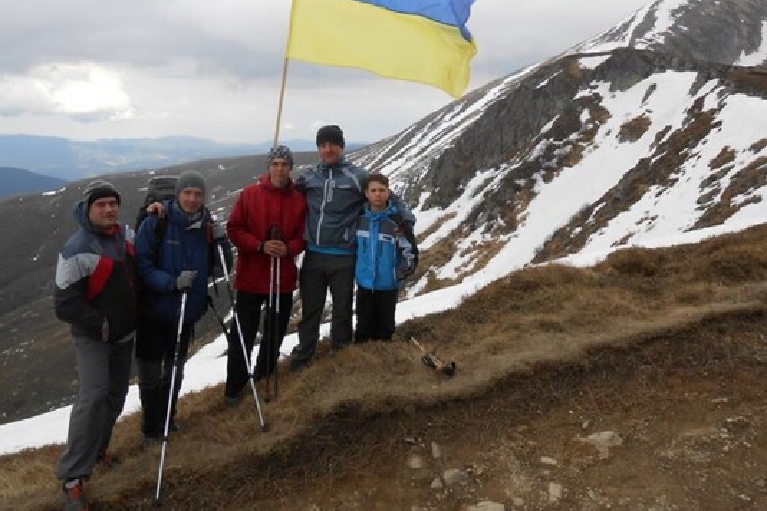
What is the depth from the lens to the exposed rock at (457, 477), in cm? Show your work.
Edges: (442, 479), (468, 473)
Actual size parallel to the image plane ≈ 27.2 cm
Size in pixels = √((468 - 442)² + (479 - 473)²) = 27 px
Focal length ≈ 560 px
Depth = focal length · actual size / size in pixels = 560 · 27.2 / 27 = 564.1 cm
